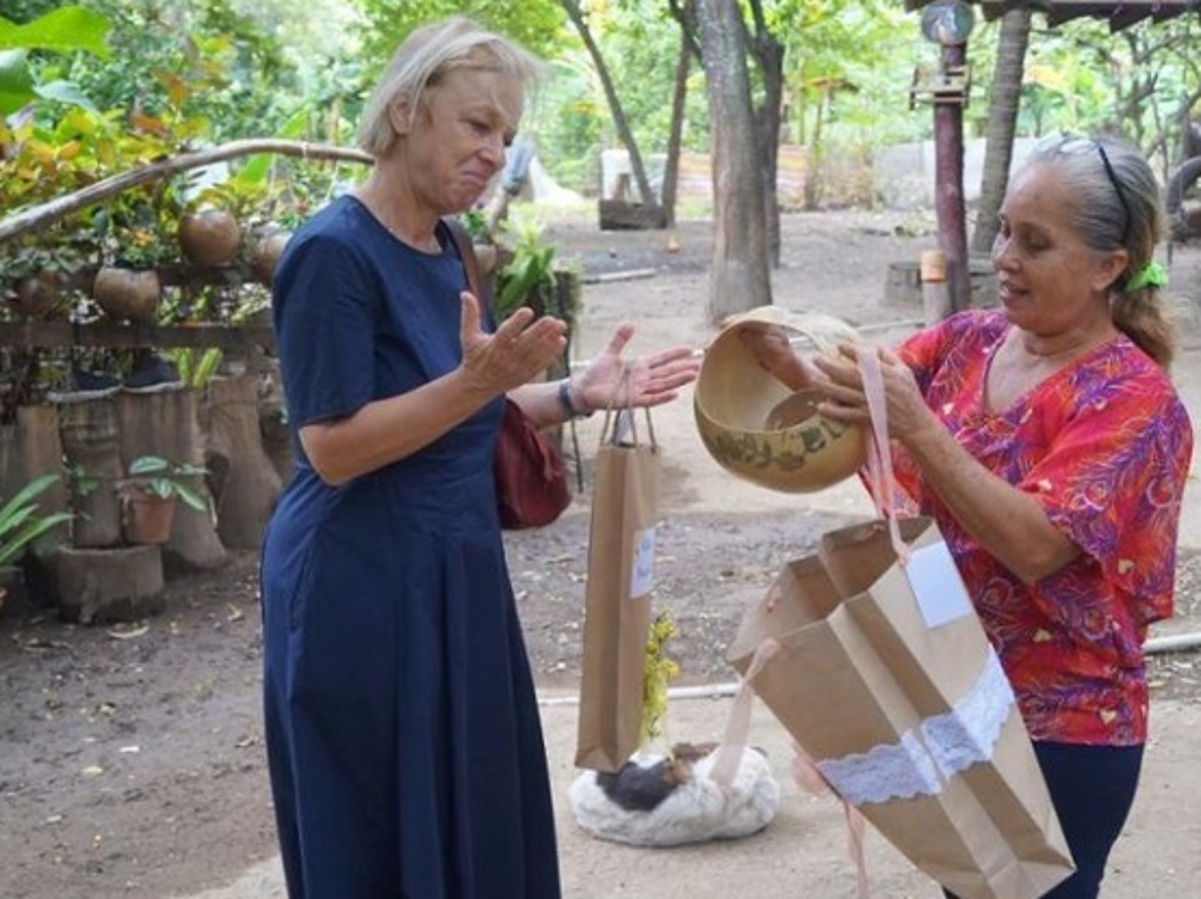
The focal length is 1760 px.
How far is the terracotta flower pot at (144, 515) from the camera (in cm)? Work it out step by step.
Edges: (146, 488), (146, 545)
True size ≈ 20.2 cm
Apparent size = 545 − 488 = 57 px
Distance = focal length × true size ÷ apparent size = 1760 × 20.2 ÷ 57 = 623.7 cm
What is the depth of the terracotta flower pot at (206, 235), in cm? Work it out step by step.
Edges: (178, 238), (242, 238)
True size ≈ 24.1 cm
Apparent size = 242 − 178 = 64 px
Distance = focal length × true size ÷ apparent size = 1760 × 24.1 ÷ 64 = 662.8 cm
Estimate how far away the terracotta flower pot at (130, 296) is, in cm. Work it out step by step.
Edges: (92, 293), (161, 293)
True size ≈ 25.3 cm
Apparent size = 161 − 92 = 69 px
Distance = focal length × true size ÷ apparent size = 1760 × 25.3 ÷ 69 = 645.3 cm
